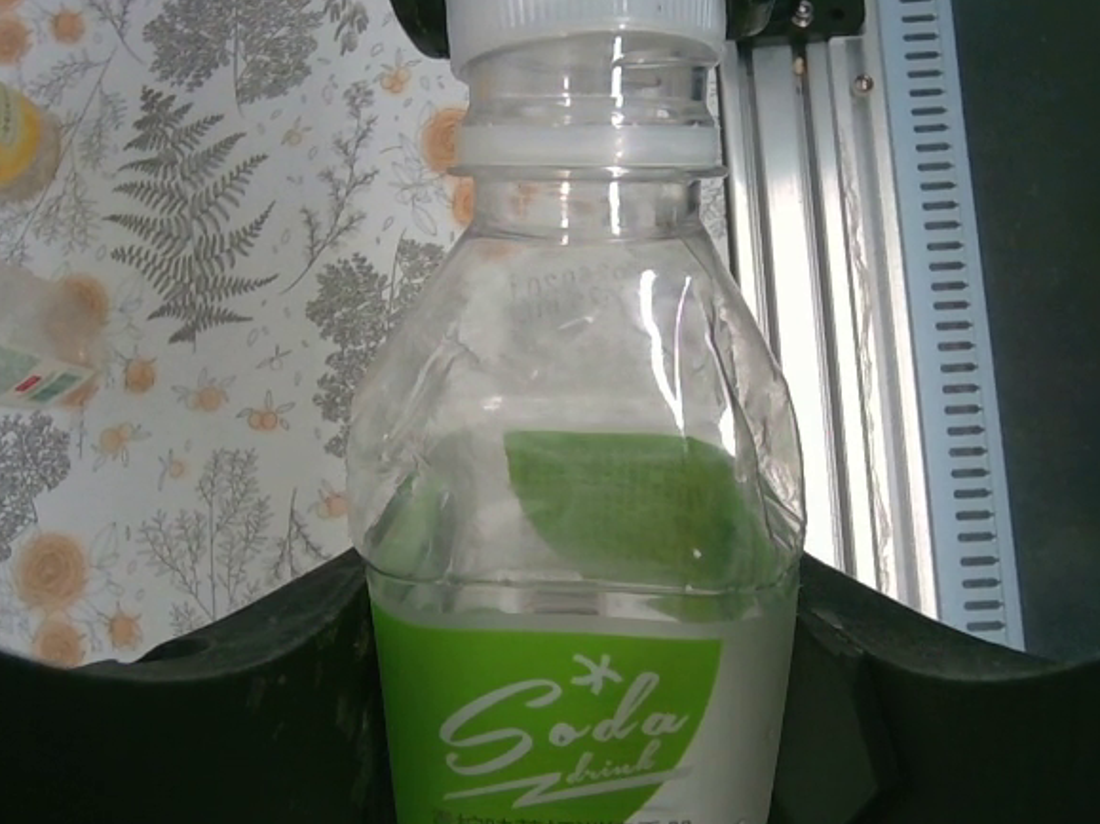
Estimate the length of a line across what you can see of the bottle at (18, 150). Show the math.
Real size: about 5.9 cm
Edge pixels: (18, 92), (18, 200)
Size in the image = 200 - 92 = 108 px
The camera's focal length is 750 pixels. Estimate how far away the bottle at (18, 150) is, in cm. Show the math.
Depth = focal length * real size / size in the image = 750 * 5.9 / 108 = 41.0 cm
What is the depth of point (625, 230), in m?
0.082
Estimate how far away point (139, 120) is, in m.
0.433
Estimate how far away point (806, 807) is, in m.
0.085
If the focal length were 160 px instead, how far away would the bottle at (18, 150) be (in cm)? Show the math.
Depth = focal length * real size / size in the image = 160 * 5.9 / 108 = 8.7 cm
